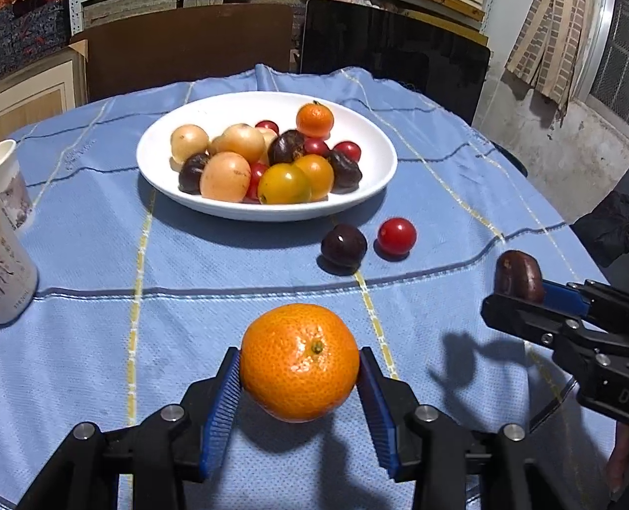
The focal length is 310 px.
Determine whether pixel (146, 236) or the mandarin at (301, 363) is closer to the camera.
mandarin at (301, 363)
How far is pixel (297, 155) from where the picture was taken (centimetres)? No need to be exact. Leave out the unit.
26
Report the depth value at pixel (424, 166). Report lengths in centimetres. No need to be exact. Leave out the unit.
36
In the actual world, pixel (385, 140) is how far from the mandarin at (301, 363) (centimetres)? No need to be exact. Leave out the unit.
28
By what amount is pixel (336, 272) deeper than pixel (240, 313) (centimetres)? No need to be exact. Leave out the unit.
4
